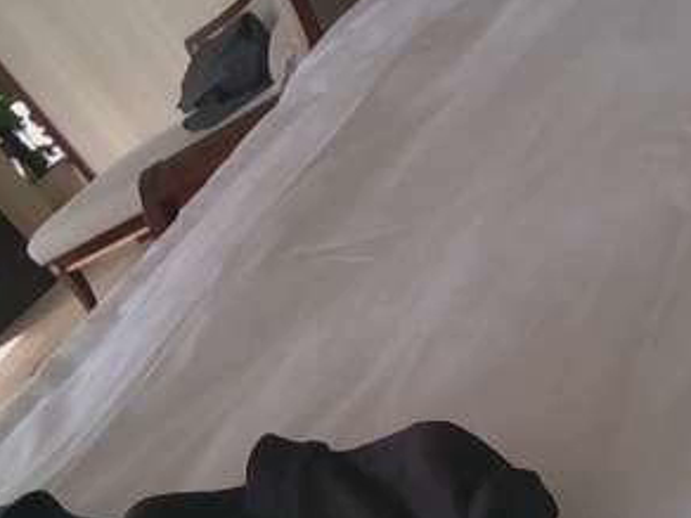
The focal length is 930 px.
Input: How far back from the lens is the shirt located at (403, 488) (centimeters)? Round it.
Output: 27 centimeters
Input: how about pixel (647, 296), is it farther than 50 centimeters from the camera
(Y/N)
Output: N
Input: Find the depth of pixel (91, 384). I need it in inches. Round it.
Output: 24 inches
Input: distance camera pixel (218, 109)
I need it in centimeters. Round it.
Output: 327 centimeters
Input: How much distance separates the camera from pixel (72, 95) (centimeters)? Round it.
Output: 435 centimeters
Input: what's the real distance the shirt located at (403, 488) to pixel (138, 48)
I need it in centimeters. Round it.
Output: 399 centimeters
